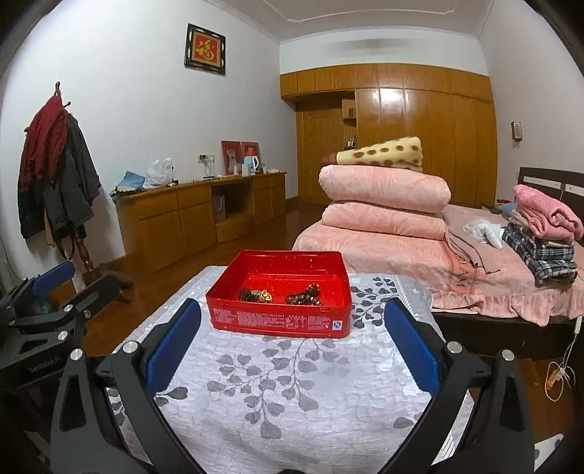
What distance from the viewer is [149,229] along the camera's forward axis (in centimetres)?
139.1

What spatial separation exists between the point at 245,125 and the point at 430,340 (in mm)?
3190

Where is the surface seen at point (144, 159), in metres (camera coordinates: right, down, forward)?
(-1.344, -0.728, 1.615)

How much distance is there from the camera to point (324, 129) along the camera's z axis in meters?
3.654

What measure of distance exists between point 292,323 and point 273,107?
12.160 feet

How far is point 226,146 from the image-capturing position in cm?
251.5

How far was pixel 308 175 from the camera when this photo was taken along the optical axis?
13.308ft

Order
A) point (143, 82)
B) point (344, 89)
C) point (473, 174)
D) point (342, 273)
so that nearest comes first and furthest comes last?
point (342, 273) → point (143, 82) → point (473, 174) → point (344, 89)

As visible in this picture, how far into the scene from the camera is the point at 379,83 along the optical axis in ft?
8.485

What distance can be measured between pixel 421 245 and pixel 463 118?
9.608ft

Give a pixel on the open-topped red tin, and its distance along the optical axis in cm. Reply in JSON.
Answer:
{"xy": [279, 321], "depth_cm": 34.1}

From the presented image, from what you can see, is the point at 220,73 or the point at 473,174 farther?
the point at 473,174

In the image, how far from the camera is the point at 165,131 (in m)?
1.736

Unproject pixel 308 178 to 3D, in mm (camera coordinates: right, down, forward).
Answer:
(290, -1137, 4081)

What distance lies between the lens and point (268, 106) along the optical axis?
10.144ft

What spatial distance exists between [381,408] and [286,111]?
420.0 centimetres

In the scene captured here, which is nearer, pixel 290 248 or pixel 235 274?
pixel 235 274

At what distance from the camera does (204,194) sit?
1.816 metres
